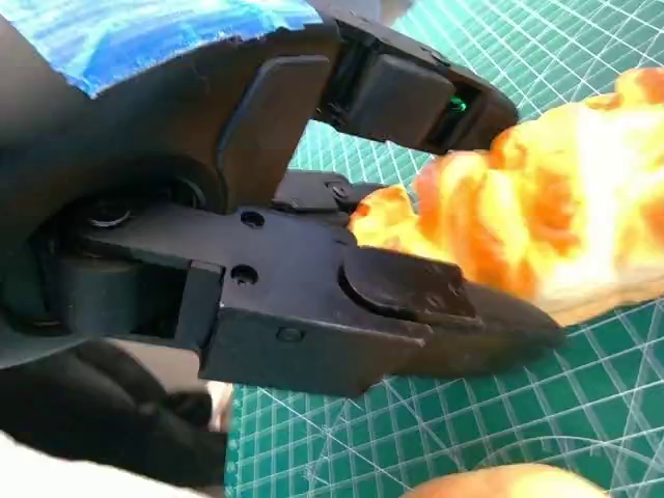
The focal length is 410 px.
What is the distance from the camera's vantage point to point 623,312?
0.116 metres

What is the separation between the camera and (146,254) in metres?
0.057

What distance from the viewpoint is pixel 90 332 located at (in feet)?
0.202

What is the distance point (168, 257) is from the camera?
0.191 ft

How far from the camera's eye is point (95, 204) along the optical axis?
5.8cm

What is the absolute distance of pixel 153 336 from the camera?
66 mm

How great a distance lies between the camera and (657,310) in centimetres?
11.0

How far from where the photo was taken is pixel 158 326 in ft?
0.220
